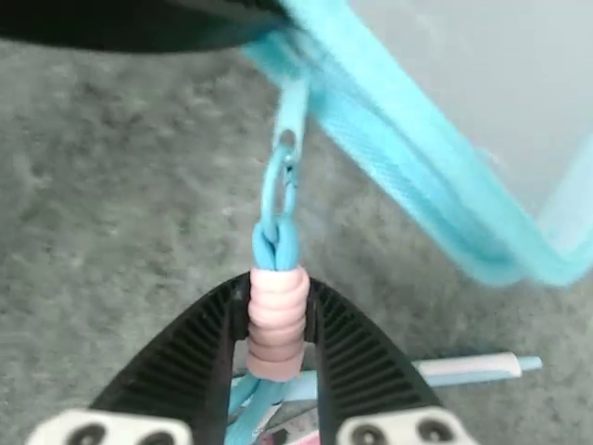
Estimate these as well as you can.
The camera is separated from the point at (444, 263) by 178 millimetres.
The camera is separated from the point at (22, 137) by 149 millimetres.
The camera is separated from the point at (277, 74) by 155 millimetres.
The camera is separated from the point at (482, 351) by 185 millimetres.
